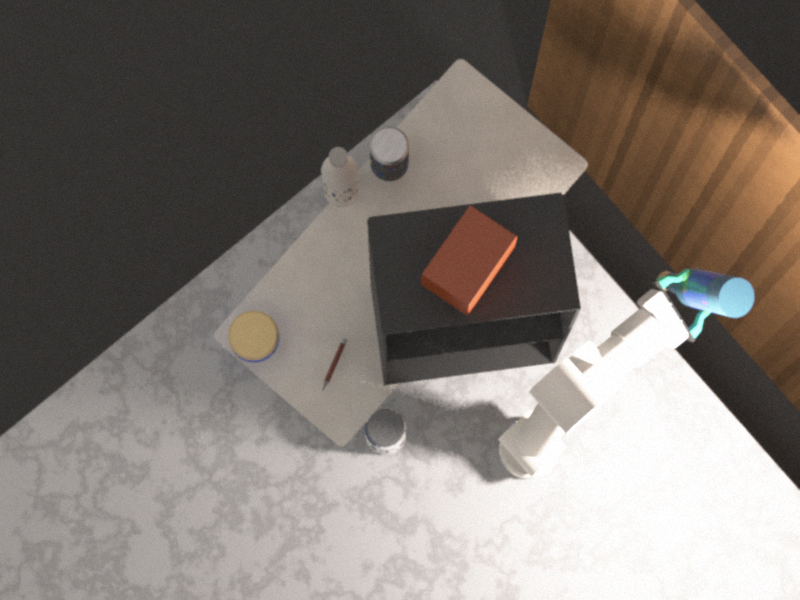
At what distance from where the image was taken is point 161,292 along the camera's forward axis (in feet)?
14.449

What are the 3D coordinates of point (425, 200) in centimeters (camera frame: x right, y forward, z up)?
(4.4, 359.4, 17.1)

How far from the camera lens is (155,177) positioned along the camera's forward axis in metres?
4.451

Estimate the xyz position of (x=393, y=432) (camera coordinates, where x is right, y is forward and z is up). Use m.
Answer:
(-0.011, 3.413, -0.216)

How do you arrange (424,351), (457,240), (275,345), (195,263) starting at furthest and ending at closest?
(195,263) → (275,345) → (424,351) → (457,240)

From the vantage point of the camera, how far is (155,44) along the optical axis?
14.787 feet

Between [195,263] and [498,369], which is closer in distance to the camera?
[498,369]

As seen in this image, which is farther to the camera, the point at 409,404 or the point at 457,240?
the point at 409,404

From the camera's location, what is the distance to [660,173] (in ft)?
13.110

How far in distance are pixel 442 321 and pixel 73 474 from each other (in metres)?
0.806

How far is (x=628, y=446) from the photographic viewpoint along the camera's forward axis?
3.517 m

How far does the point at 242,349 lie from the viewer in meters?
3.508

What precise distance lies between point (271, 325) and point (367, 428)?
25.5 cm

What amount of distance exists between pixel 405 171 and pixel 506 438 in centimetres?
50.8

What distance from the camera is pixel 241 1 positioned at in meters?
4.526

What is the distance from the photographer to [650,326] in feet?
10.457

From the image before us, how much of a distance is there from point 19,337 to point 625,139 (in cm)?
134.0
